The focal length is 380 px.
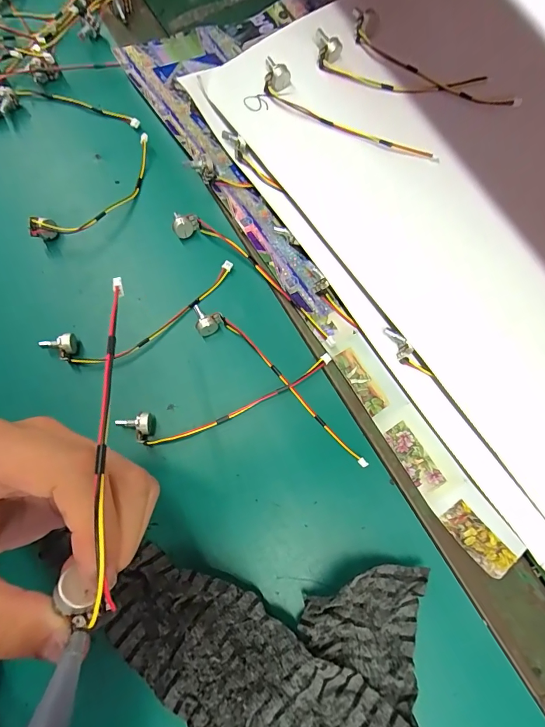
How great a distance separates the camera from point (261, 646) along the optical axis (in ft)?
0.830

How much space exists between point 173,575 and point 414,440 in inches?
7.70

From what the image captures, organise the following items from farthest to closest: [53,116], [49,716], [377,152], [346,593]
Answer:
[53,116] → [377,152] → [346,593] → [49,716]

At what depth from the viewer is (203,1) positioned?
0.425 m

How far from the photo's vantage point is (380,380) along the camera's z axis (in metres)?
0.300

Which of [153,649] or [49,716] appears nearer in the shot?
[49,716]

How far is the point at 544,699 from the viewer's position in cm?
24.9

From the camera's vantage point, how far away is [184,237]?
0.328 m

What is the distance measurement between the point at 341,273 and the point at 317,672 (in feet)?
0.915

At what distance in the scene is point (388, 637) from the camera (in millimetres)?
254

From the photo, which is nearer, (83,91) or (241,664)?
(241,664)

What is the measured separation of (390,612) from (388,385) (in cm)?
15.5

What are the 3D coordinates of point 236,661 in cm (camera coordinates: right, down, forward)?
(-2.4, 19.3, 24.8)

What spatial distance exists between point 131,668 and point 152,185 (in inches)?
14.77

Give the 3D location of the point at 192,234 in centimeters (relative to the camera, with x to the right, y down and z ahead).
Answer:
(-6.9, -11.2, 33.2)

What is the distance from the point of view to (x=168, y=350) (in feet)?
1.026

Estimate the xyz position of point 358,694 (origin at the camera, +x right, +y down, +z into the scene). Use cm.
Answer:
(5.5, 21.0, 24.4)

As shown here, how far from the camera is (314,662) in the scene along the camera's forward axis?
24.0cm

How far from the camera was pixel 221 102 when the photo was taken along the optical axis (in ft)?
1.085

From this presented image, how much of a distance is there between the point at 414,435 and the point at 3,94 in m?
0.469

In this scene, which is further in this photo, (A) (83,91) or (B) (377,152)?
(A) (83,91)

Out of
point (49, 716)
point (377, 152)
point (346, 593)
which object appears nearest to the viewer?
point (49, 716)

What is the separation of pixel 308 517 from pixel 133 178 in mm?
325
